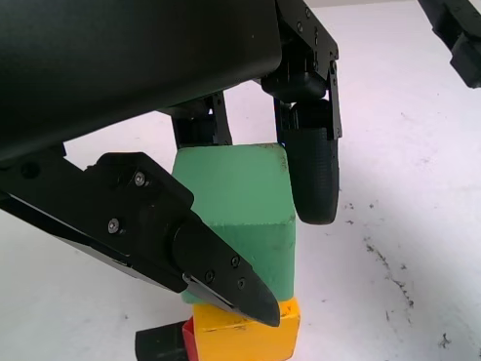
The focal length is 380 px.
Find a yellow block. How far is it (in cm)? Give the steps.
Location: (232, 341)
Endpoints: (195, 339), (297, 332)
Size in the image = √((297 - 195)² + (339 - 332)²) = 102 px
Actual size ≈ 4.6 cm
Distance = focal length · actual size / size in the image = 380 · 4.6 / 102 = 17.1 cm
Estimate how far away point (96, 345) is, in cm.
24.2
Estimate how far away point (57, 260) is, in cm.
28.9
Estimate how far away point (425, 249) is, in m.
0.308
